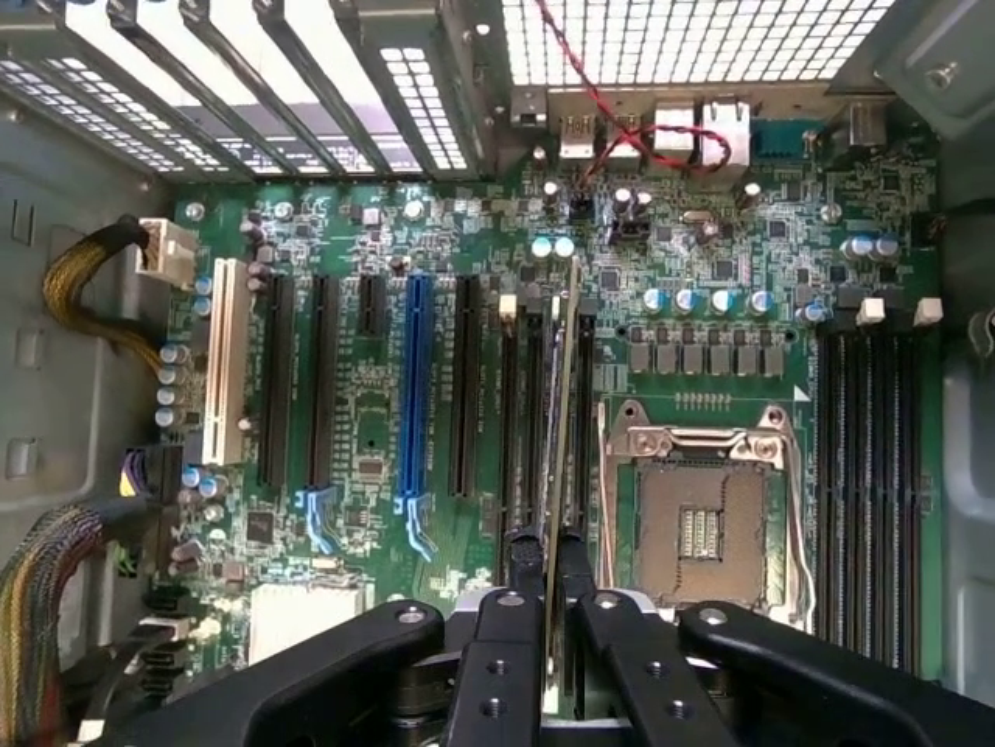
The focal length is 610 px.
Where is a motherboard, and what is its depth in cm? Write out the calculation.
Pixel: (381, 346)
Edge pixels: (160, 409), (937, 412)
Apparent size = √((937 - 160)² + (412 - 409)²) = 777 px
Real size ≈ 31.6 cm
Depth = focal length · real size / apparent size = 610 · 31.6 / 777 = 24.8 cm
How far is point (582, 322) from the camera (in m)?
0.245
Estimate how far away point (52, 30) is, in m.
0.165
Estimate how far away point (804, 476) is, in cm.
23.8
